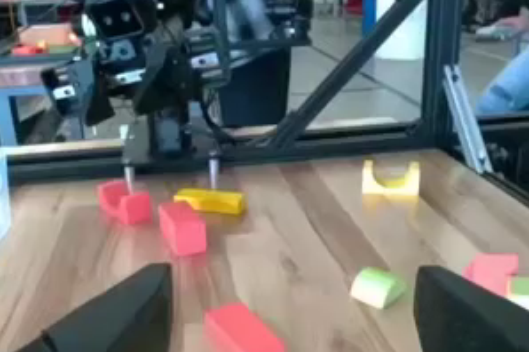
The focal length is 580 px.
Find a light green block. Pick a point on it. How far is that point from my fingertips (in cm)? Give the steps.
Where the fingertips would meet: pixel (306, 294), depth ≈ 11.0 cm
Light green block: pixel (377, 287), depth ≈ 43.3 cm
Ahead = object depth - fingertip depth = 43.3 - 11.0 = 32.3 cm
Right of the fingertips ≈ 8.4 cm
Down from the fingertips ≈ 5.1 cm
Distance = √(ahead² + right² + down²) = √(32.3² + 8.4² + 5.1²) = 33.8 cm
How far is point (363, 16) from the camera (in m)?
3.779
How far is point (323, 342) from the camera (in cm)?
39.5
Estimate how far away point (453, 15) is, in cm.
72.8
